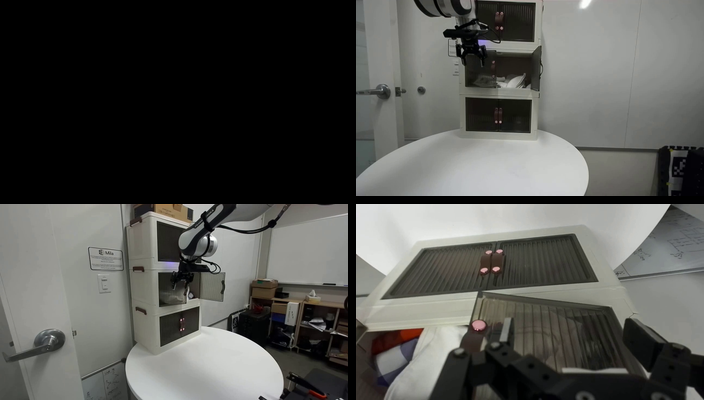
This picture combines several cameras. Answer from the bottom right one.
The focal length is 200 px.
Input: distance camera point (471, 227)
A. 279 mm
B. 528 mm
C. 147 mm
D. 1001 mm
Output: B
Input: In terms of depth, which comes first from the camera: point (515, 363) or point (389, 318)?
A. point (389, 318)
B. point (515, 363)
Output: B
Input: Is point (414, 372) more than 700 mm from where the picture was taken?
A. Yes
B. No
Output: B
Input: What's the camera depth reading for point (524, 303)?
A. 1561 mm
B. 329 mm
C. 717 mm
D. 151 mm
Output: B
Input: Answer this for the image: point (660, 271) closer to the camera than point (447, 287)?
A. No
B. Yes
Output: A
Input: Tell me the distance between point (471, 227) and point (414, 372).
A. 380 mm
B. 616 mm
Output: A
